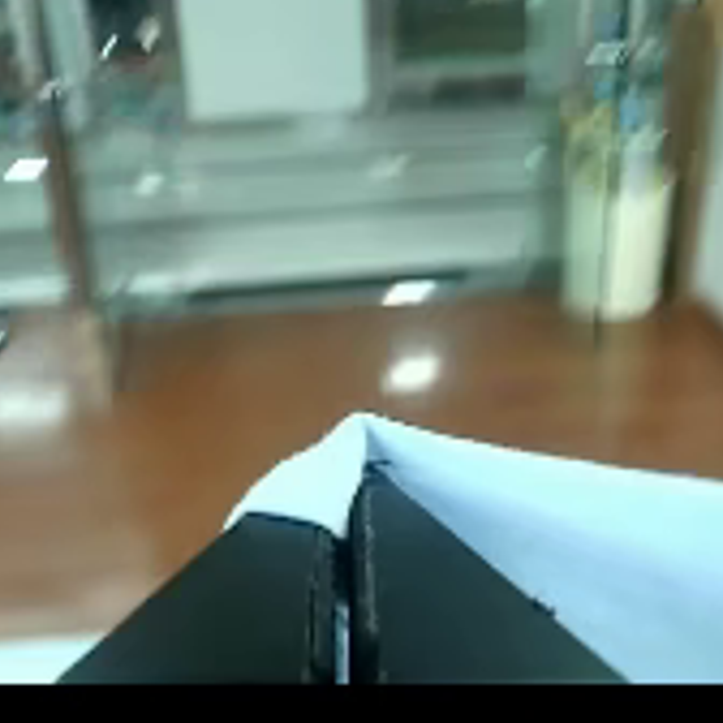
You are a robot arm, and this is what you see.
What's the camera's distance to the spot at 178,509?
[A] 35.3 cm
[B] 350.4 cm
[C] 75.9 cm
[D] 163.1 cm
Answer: D
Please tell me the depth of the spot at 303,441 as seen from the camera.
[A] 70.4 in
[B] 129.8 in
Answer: A
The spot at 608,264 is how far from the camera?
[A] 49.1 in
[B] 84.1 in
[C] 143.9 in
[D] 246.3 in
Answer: B
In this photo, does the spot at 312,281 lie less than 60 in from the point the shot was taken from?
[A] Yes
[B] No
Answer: B
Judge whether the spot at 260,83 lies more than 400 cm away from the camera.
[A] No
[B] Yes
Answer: A
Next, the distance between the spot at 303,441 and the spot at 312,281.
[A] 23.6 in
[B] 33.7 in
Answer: A
